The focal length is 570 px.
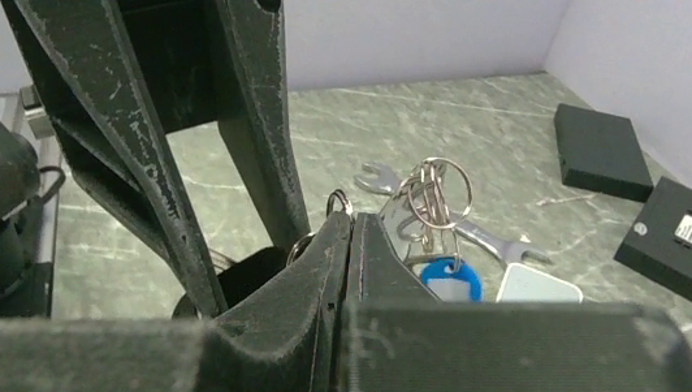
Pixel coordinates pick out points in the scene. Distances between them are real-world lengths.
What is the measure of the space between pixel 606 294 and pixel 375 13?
1.486 ft

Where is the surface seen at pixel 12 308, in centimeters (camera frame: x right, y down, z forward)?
(-25.1, 8.3, 44.5)

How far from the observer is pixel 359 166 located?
64.5 cm

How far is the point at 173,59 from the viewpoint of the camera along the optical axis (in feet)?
0.537

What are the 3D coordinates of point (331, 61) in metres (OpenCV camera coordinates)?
(-0.020, -0.186, 0.773)

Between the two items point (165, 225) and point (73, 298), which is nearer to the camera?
point (165, 225)

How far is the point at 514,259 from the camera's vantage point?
0.547 meters

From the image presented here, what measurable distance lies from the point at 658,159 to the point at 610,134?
0.082 metres

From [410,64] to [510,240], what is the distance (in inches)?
13.90

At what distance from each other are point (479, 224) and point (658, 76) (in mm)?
350

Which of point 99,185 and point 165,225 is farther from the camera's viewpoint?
point 99,185

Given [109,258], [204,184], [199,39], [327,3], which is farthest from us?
[327,3]

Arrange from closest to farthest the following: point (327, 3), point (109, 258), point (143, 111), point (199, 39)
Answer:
point (143, 111)
point (199, 39)
point (109, 258)
point (327, 3)

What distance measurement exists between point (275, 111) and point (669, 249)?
53.4 centimetres

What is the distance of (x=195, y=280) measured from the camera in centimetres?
14.7

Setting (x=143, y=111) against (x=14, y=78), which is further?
(x=14, y=78)

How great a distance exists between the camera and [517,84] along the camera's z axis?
84.3 cm

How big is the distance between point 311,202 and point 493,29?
441mm

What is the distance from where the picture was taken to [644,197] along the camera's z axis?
0.641 meters

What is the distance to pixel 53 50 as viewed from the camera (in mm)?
125

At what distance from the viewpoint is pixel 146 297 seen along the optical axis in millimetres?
480

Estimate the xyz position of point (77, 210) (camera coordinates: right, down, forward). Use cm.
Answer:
(-25.1, 1.2, 54.6)

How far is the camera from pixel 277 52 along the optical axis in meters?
0.149
